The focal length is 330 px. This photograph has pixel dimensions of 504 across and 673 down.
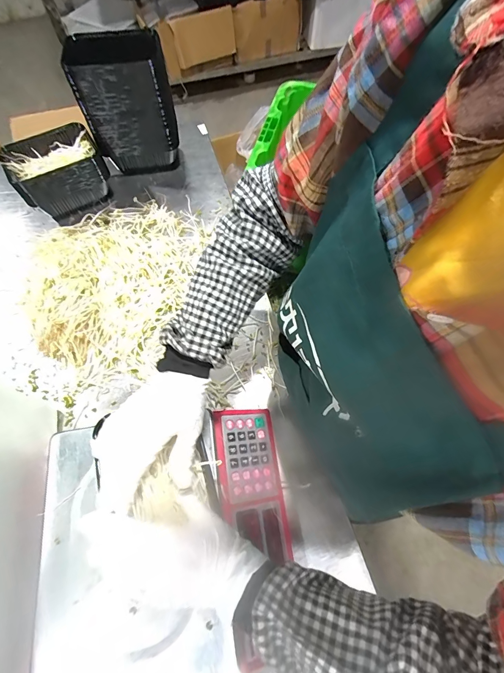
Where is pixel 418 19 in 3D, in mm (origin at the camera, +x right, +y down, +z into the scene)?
(87, -164, 168)

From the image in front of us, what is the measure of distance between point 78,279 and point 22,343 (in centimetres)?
16.3

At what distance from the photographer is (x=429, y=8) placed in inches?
6.45

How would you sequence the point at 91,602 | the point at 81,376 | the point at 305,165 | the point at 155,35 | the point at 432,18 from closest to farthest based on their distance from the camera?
the point at 432,18 < the point at 305,165 < the point at 91,602 < the point at 81,376 < the point at 155,35

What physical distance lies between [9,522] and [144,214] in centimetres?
63.3

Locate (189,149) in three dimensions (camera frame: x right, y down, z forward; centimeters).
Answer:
(-16.8, -50.2, 88.2)

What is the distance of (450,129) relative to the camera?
129mm

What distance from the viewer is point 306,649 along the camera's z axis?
249 millimetres

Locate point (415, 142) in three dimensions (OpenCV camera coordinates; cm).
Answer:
(8.9, -10.5, 17.6)

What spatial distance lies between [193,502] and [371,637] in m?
0.187

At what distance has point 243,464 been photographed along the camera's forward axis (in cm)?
47.9

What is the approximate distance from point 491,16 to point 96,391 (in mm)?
643

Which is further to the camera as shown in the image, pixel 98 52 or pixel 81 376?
pixel 98 52

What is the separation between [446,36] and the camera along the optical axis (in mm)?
165

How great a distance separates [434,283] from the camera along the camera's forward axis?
17.7cm

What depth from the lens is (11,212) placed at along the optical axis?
807 mm

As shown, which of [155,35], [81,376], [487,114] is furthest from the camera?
[155,35]

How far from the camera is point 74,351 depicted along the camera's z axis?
0.613 metres

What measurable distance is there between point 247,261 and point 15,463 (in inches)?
16.24

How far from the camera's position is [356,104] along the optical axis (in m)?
0.211

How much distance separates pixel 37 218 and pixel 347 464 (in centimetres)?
87.1

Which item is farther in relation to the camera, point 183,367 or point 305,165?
point 183,367

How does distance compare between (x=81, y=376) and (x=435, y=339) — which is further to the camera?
(x=81, y=376)
